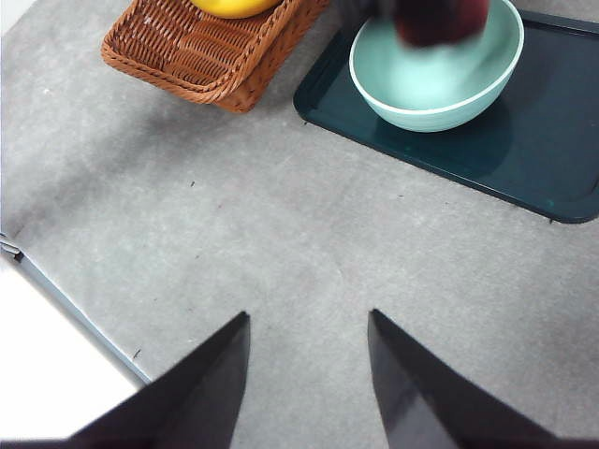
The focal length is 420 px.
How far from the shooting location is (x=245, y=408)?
302 millimetres

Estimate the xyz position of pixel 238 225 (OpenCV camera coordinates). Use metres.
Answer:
(-0.060, 0.002, 0.367)

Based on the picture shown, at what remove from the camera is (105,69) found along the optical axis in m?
0.53

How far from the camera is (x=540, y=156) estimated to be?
30.3 centimetres

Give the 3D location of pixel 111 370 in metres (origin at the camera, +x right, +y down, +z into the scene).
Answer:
(-0.161, 0.122, 0.351)

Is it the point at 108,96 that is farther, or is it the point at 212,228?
the point at 108,96

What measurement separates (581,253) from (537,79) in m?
0.14

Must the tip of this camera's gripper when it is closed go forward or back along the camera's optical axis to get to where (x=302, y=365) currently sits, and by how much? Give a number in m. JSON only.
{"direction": "forward", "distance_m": 0.178}

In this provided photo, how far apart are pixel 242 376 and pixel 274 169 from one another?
0.28 m

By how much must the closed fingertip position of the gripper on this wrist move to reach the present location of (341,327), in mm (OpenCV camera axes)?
(24, 46, 180)

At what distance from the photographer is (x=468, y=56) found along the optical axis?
0.34m

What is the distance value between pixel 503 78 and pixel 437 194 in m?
0.09

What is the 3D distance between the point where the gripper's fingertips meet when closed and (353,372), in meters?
0.18

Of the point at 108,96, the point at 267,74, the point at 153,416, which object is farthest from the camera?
the point at 108,96

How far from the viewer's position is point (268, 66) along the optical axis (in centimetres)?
40.0

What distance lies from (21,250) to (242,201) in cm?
25.4

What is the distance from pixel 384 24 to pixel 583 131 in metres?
0.17

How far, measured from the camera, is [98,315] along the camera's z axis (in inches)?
14.82

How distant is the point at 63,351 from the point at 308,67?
1.135ft

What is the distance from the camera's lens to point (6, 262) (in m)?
0.44

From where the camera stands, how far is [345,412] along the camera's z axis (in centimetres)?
28.0

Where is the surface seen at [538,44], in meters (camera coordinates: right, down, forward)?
(0.187, -0.145, 0.342)

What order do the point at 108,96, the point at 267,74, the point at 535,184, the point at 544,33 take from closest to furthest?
the point at 535,184 < the point at 544,33 < the point at 267,74 < the point at 108,96

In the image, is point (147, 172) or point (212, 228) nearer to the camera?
point (212, 228)

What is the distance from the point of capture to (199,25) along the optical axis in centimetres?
47.8

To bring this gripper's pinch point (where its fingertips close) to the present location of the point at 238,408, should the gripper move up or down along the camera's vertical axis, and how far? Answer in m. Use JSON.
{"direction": "down", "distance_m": 0.018}
